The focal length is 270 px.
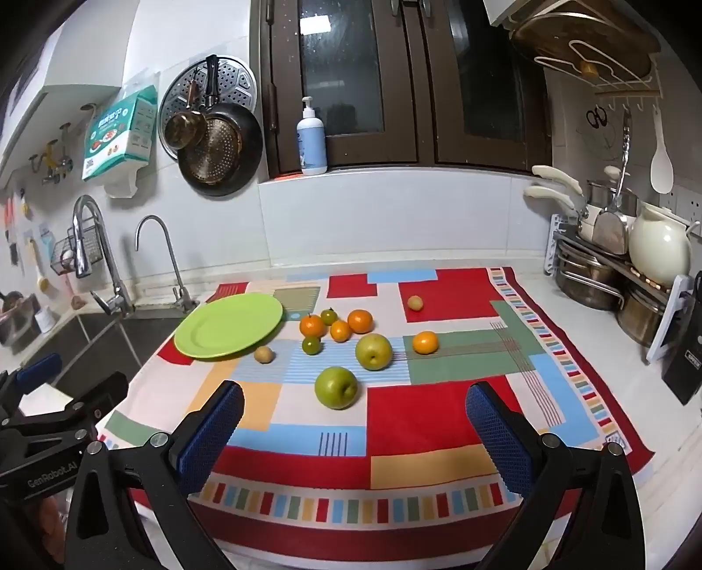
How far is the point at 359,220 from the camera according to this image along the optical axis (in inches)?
23.38

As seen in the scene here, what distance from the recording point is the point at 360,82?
0.498 m

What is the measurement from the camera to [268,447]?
0.844 feet

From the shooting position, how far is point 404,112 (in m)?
0.524

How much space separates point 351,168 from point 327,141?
0.298 feet

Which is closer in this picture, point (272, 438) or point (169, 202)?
point (272, 438)

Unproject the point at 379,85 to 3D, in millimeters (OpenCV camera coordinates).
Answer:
(60, -522, 498)

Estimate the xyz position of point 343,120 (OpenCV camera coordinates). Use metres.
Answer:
(-0.027, -0.440, 0.549)

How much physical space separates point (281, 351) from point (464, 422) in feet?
0.939

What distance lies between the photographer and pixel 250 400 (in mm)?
321

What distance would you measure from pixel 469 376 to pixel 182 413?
39.6 cm

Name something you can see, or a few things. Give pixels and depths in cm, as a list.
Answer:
- glossy round green plate (228,327): 47.8 cm
- paler yellow-green apple (373,351): 34.4 cm
- little pale yellow fruit (415,303): 48.8 cm
- dull brown oval fruit (263,354): 38.1 cm
- darker green apple (336,387): 28.9 cm
- patchwork cloth (395,439): 26.2 cm

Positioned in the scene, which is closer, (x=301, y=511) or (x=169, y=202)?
(x=301, y=511)

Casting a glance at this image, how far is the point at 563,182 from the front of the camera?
1.416 feet

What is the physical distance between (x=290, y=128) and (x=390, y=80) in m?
0.274

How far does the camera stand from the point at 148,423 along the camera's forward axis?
0.267 m

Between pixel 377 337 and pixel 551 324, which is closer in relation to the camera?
pixel 377 337

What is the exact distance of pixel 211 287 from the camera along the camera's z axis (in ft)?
2.171
